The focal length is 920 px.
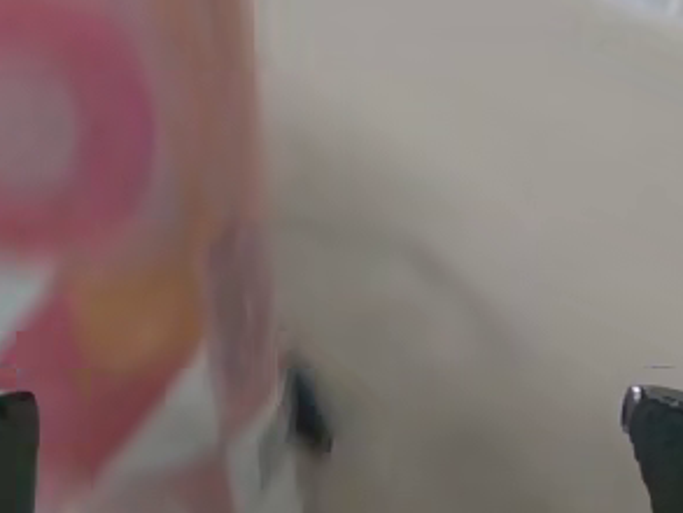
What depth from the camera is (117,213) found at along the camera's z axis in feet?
0.438

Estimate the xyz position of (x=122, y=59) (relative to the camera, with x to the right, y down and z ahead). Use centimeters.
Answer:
(-3.0, -2.7, 12.4)

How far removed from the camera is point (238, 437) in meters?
0.167

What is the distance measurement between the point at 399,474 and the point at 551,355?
0.066 meters

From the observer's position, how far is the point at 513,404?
246mm

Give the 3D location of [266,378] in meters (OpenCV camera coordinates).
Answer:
(-0.014, 0.023, 0.171)

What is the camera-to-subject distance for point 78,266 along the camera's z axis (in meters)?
0.135

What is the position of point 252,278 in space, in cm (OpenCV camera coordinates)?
(-1.5, 0.4, 15.7)

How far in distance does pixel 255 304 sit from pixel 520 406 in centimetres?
11.0

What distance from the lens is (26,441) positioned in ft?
0.289

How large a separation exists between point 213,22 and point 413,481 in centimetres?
13.0

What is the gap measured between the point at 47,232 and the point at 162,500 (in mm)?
59

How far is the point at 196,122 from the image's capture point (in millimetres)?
135

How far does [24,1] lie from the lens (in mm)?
117

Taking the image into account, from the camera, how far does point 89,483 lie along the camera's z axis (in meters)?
0.159

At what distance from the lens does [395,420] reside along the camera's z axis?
0.239 meters

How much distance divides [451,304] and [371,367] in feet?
0.129

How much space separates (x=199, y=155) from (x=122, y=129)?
0.013 metres
